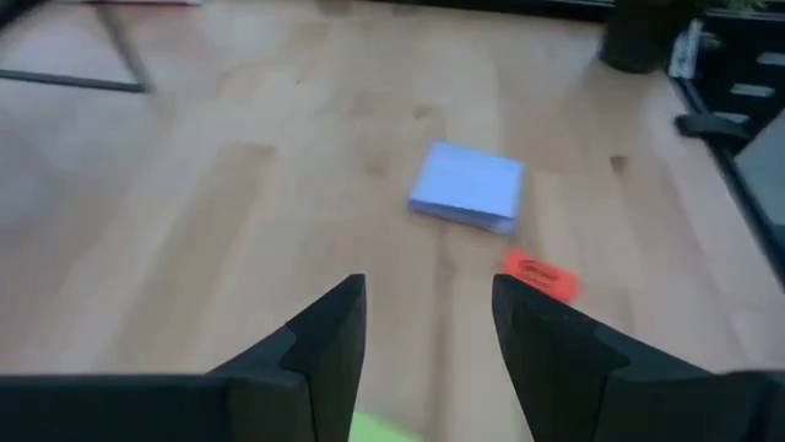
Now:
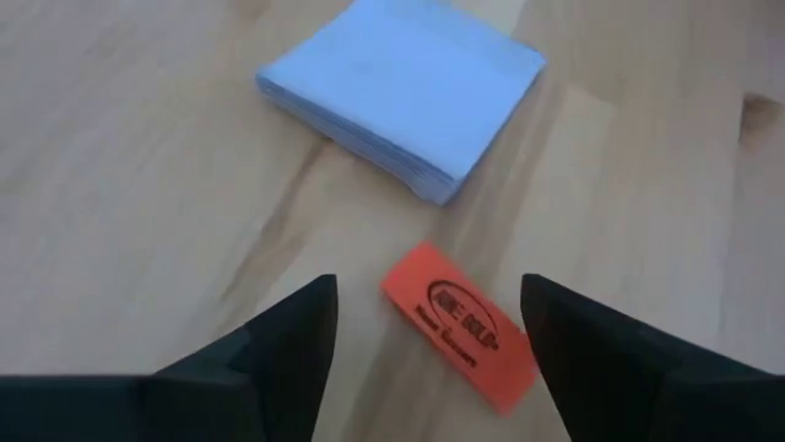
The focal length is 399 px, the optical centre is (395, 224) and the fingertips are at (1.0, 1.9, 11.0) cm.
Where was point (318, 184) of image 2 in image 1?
[451, 240]
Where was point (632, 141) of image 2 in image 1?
[571, 188]
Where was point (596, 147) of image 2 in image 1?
[558, 194]
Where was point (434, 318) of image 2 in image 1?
[528, 275]
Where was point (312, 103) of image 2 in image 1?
[438, 205]
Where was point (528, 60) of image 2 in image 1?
[514, 165]
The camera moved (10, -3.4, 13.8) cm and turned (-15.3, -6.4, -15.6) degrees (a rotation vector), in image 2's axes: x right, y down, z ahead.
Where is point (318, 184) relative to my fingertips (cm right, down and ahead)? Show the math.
Same point in image 1: (451, 240)
Lens distortion: small
With the camera's turn undone = (451, 240) rotated by (15.3, 6.4, 15.6) degrees = (507, 154)
Parallax in x = 507 - 318 = 189 px
Pixels from centre = 507 - 395 = 112 px
Depth = (focal length · move right - pixels from centre · move ahead) / parallax = (399 · 10 - 112 · 13.8) / 189 = (3990 - 1545.6) / 189 = 2444.4 / 189 = 12.9 cm
Right of the camera = (x - centre x) · depth / focal length = (318 - 395) · 12.9 / 399 = -2.5 cm
Down from the camera = (y - centre y) · depth / focal length = (184 - 224) · 12.9 / 399 = -1.3 cm
From the fingertips = (right, down, depth) - fingertips = (-2.5, -1.3, 12.9) - (1.0, 1.9, 11.0) = (-3.5, -3.2, 1.9) cm
Between the fingers? no
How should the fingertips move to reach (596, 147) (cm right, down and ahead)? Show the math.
Same point in image 1: (558, 194)
Lens distortion: small
With the camera's turn undone = (558, 194) rotated by (15.3, 6.4, 15.6) degrees = (639, 136)
Parallax in x = 639 - 596 = 43 px
Pixels from centre = 639 - 395 = 244 px
Depth = (focal length · move right - pixels from centre · move ahead) / parallax = (399 · 10 - 244 · 13.8) / 43 = (3990 - 3367.2) / 43 = 622.8 / 43 = 14.5 cm
Right of the camera = (x - centre x) · depth / focal length = (596 - 395) · 14.5 / 399 = 7.3 cm
Down from the camera = (y - centre y) · depth / focal length = (147 - 224) · 14.5 / 399 = -2.8 cm
From the fingertips = (right, down, depth) - fingertips = (7.3, -2.8, 14.5) - (1.0, 1.9, 11.0) = (6.3, -4.7, 3.5) cm
Between the fingers? no
